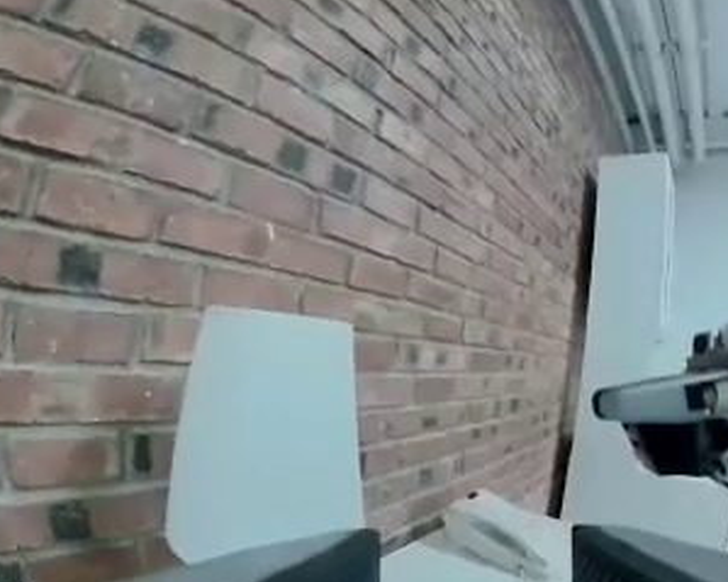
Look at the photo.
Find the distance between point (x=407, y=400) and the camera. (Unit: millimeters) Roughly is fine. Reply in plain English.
That's 617 millimeters.
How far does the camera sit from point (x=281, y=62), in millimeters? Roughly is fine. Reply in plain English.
It's roughly 465 millimeters from the lens.
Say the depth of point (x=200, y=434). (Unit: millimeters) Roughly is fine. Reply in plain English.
239 millimeters, roughly.
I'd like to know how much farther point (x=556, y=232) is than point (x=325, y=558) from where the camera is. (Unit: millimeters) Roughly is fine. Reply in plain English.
991 millimeters, approximately.
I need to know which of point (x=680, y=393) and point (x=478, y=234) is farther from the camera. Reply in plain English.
That's point (x=478, y=234).
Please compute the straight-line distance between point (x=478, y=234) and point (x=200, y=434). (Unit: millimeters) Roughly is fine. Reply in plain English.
Around 663 millimeters, point to point.
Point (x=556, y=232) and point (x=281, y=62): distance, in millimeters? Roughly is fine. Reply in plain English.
Just about 931 millimeters.
